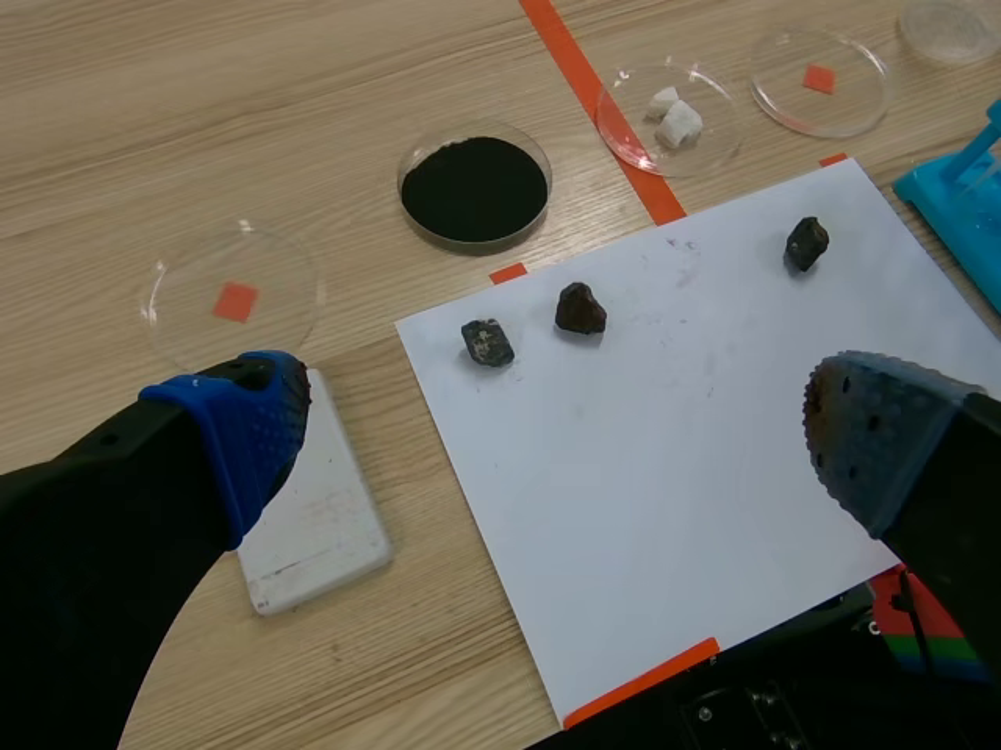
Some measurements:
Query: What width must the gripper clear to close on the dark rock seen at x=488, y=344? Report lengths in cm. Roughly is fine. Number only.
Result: 2
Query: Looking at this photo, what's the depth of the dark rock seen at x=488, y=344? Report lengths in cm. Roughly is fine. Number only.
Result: 30
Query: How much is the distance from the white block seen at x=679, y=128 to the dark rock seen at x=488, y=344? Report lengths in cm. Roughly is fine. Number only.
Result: 19
